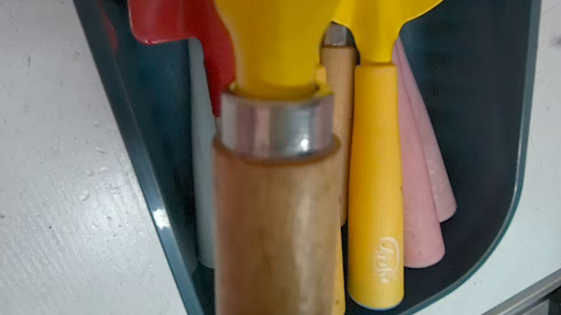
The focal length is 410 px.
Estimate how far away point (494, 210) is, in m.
0.203
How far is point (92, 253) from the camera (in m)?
0.204
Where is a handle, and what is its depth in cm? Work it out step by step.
Pixel: (375, 158)
Edge pixels: (375, 63), (375, 309)
Span in pixels = 309 - 63 = 246 px
Real span ≈ 9.8 cm
Distance = focal length * real span / span in pixels = 410 * 9.8 / 246 = 16.3 cm
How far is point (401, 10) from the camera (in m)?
0.165
